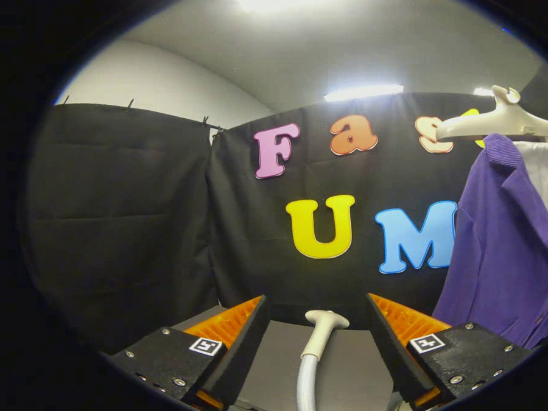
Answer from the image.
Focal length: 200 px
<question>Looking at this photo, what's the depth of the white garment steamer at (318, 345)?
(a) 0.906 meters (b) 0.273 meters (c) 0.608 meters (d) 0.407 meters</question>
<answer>(b) 0.273 meters</answer>
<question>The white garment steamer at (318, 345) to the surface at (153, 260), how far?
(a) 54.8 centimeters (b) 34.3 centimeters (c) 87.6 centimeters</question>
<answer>(c) 87.6 centimeters</answer>
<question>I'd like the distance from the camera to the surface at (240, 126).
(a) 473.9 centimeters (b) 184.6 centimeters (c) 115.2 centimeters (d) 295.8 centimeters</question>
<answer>(c) 115.2 centimeters</answer>
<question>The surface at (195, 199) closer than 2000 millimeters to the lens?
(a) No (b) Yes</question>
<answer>(b) Yes</answer>
